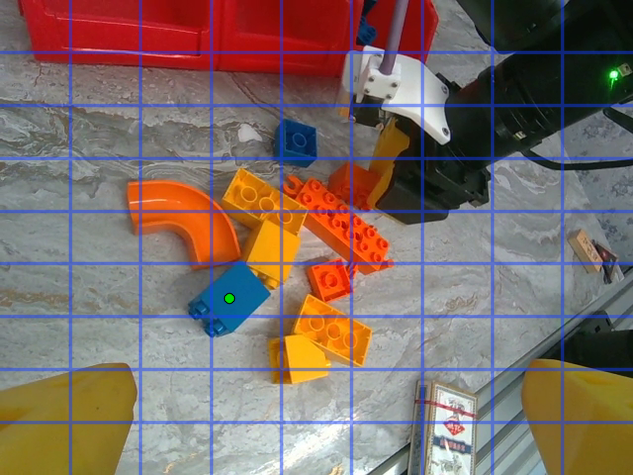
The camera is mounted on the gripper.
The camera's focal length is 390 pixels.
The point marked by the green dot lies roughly 169 millimetres from the fingertips.
